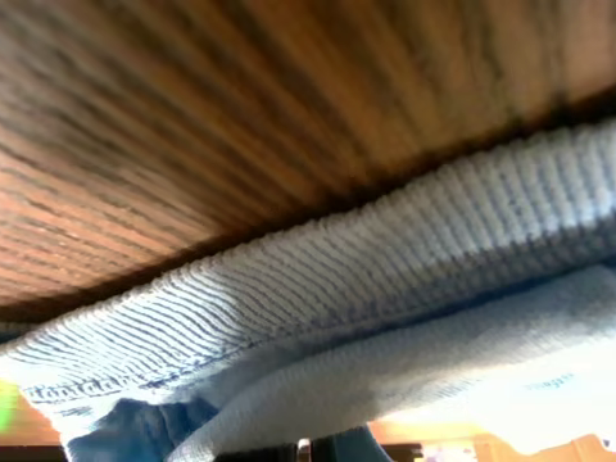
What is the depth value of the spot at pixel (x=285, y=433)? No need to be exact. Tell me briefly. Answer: From the lens, the spot at pixel (x=285, y=433) is about 0.06 m away.
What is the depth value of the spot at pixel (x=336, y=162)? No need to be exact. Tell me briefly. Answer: From the lens, the spot at pixel (x=336, y=162) is about 0.04 m away.
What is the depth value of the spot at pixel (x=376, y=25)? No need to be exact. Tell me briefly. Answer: From the lens, the spot at pixel (x=376, y=25) is about 0.03 m away.
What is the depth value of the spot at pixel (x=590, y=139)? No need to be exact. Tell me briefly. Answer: From the lens, the spot at pixel (x=590, y=139) is about 0.04 m away.
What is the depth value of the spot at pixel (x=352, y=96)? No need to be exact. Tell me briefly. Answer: From the lens, the spot at pixel (x=352, y=96) is about 0.03 m away.
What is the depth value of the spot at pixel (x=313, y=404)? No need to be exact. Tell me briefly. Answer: From the lens, the spot at pixel (x=313, y=404) is about 0.06 m away.
